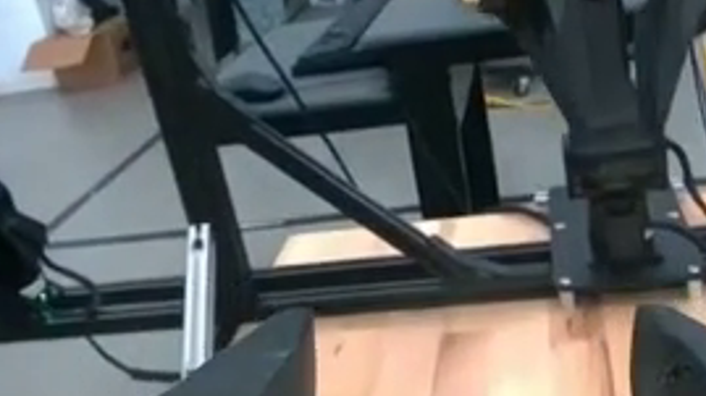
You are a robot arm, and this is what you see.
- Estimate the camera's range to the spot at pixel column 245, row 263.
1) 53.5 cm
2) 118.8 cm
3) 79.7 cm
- 3
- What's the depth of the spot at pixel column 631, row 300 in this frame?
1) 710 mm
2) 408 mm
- 1
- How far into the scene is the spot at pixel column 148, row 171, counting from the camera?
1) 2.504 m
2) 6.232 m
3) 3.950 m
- 3
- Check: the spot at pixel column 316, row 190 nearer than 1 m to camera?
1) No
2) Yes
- 2
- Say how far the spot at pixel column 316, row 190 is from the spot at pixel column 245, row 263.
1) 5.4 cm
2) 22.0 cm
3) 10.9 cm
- 3
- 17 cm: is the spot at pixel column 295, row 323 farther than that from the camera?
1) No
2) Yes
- 1
